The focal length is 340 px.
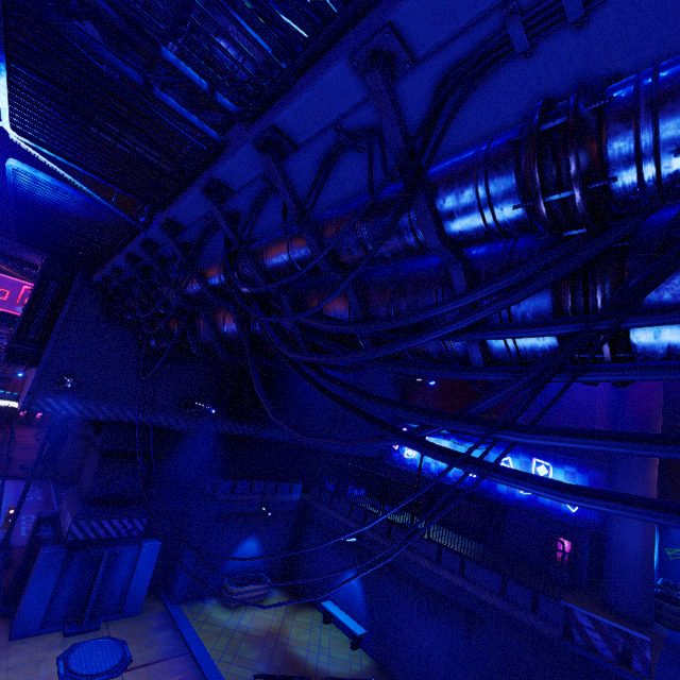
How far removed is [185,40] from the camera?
4867 millimetres

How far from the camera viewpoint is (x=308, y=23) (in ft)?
9.18

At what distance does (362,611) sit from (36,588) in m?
12.5

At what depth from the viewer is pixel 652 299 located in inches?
102

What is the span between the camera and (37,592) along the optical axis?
11711 millimetres

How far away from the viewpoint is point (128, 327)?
531 inches

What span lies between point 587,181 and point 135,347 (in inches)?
595

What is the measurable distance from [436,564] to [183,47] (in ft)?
54.2

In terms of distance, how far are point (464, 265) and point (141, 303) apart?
800 centimetres

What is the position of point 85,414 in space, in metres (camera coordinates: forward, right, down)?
(12.97, -9.71, 2.86)

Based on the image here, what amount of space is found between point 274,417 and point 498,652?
41.7 feet

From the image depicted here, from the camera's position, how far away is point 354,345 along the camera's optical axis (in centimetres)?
518

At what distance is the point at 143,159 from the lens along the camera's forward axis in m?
5.35

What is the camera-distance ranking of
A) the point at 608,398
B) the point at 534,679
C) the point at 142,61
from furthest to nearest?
the point at 608,398 → the point at 534,679 → the point at 142,61

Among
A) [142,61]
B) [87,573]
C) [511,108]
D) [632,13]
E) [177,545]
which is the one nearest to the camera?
[632,13]

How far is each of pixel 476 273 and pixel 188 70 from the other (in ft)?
12.0

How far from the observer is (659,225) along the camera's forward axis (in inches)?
103

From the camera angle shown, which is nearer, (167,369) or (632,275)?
(632,275)

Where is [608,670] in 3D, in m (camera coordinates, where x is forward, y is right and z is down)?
(9.45, 7.46, 9.20)

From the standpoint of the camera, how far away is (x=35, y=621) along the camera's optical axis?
38.3ft

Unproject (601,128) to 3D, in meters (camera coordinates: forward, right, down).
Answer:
(2.17, 1.67, -1.35)

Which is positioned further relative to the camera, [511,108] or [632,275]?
[511,108]

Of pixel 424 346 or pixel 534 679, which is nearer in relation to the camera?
pixel 424 346
